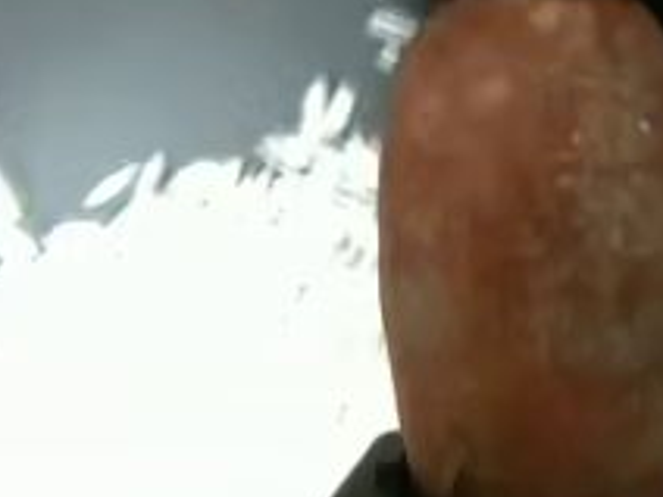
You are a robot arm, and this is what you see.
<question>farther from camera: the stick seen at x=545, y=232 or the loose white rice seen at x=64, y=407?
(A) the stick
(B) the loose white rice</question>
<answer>B</answer>
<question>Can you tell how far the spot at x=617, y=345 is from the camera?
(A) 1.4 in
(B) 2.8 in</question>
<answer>B</answer>
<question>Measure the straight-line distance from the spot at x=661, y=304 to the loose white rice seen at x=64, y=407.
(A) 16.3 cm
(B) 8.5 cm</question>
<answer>B</answer>
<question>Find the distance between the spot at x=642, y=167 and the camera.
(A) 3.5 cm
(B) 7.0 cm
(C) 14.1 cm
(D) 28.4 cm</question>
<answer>B</answer>
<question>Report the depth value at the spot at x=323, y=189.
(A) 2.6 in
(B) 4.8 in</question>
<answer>B</answer>
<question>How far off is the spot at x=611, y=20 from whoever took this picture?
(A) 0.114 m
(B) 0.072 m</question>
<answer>B</answer>
